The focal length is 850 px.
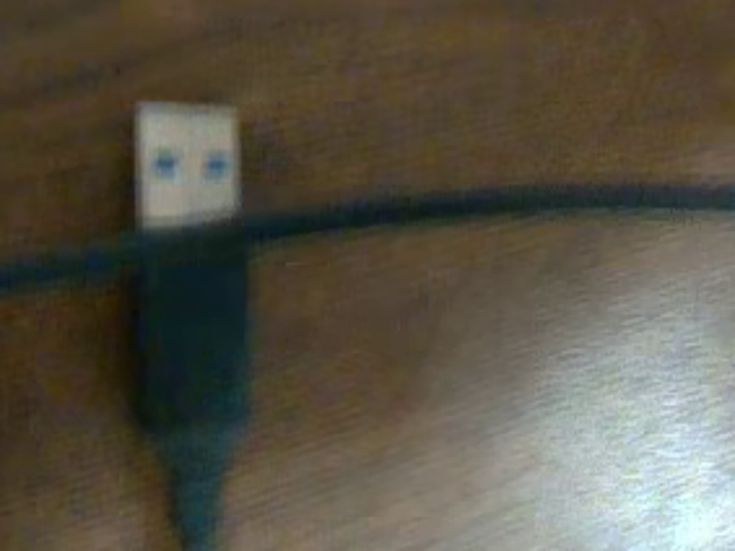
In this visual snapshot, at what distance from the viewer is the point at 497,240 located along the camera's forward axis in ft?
0.421

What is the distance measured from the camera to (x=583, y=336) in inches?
5.28

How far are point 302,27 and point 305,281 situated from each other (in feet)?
0.113

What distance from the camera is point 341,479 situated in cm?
12.0

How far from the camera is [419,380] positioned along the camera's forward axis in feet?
0.407

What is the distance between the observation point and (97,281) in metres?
0.107

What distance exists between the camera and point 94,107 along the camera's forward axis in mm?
107

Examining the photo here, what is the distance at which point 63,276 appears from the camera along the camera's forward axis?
0.347ft

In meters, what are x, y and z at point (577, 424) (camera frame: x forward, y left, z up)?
(0.134, -0.034, -0.024)

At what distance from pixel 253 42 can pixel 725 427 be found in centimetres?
10.2

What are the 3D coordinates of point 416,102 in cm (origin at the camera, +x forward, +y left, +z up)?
(12.3, -0.7, 2.5)

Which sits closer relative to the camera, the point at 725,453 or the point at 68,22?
the point at 68,22

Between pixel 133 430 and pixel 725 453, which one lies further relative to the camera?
pixel 725 453

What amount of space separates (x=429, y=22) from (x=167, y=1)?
37mm

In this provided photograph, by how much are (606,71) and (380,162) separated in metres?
0.041

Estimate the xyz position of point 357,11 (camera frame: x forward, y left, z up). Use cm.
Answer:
(11.9, 0.2, 3.6)

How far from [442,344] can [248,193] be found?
36mm

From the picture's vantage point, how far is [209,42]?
0.112 metres

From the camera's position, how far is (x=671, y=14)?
0.455ft

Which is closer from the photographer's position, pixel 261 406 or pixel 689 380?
pixel 261 406

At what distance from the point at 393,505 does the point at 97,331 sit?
0.049 metres
